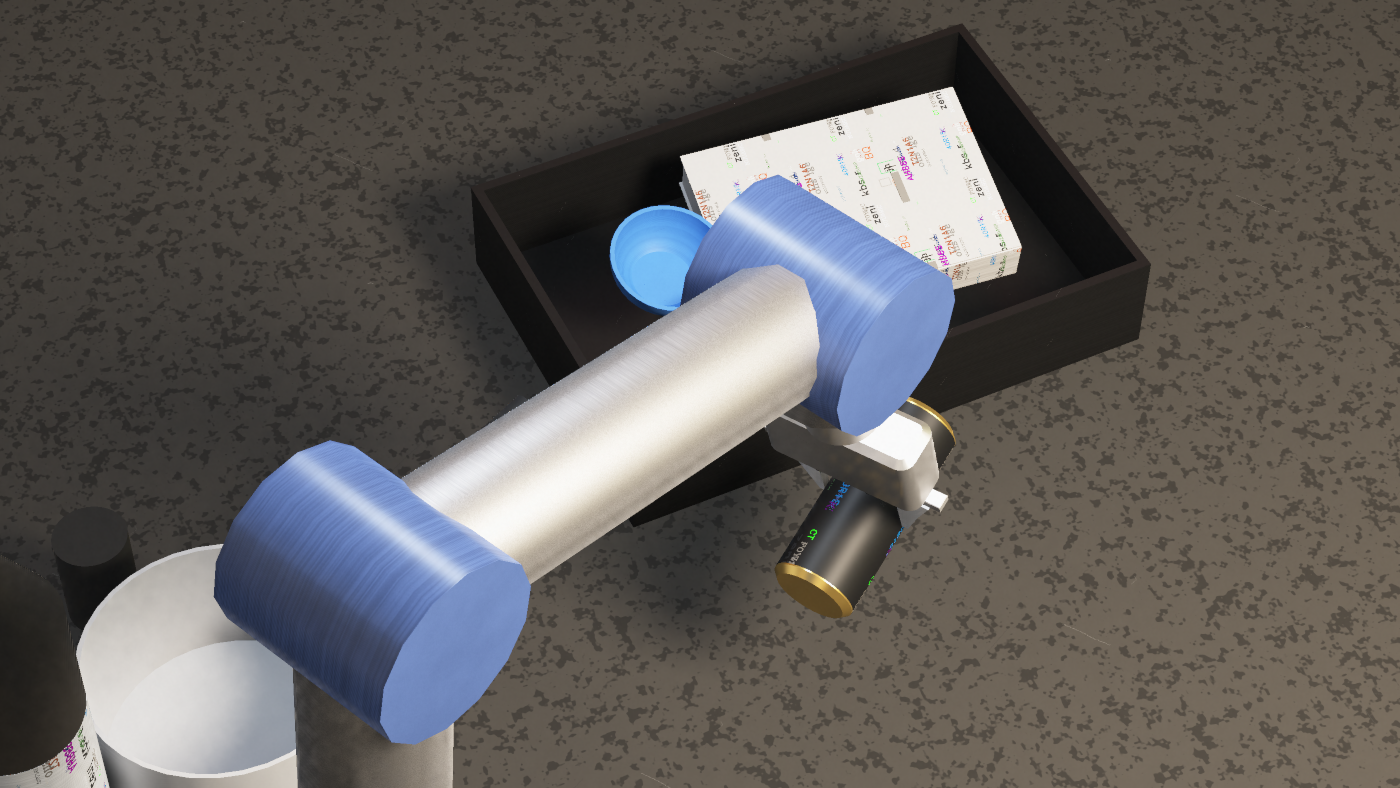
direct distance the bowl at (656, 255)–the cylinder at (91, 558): 44 centimetres.
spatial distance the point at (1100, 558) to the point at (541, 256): 45 centimetres.
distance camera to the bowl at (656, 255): 211 centimetres.
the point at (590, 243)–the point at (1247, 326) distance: 46 centimetres.
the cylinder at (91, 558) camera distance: 193 centimetres.
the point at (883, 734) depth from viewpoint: 193 centimetres.
